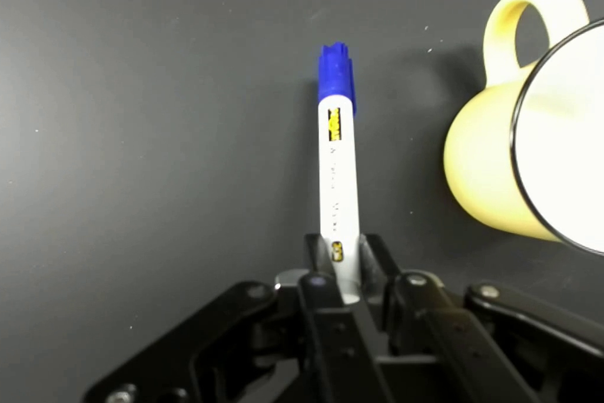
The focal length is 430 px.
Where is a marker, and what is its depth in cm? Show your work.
Location: (337, 99)
Edge pixels: (319, 173), (355, 172)
Apparent span = √((355 - 319)² + (173 - 172)²) = 36 px
Physical span ≈ 1.5 cm
Distance from the camera = focal length × physical span / apparent span = 430 × 1.5 / 36 = 17.9 cm
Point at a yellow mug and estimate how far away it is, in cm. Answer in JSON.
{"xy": [546, 93], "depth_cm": 17.2}
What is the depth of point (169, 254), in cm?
26.1
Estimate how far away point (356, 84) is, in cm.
25.7
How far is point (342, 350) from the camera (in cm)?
9.0
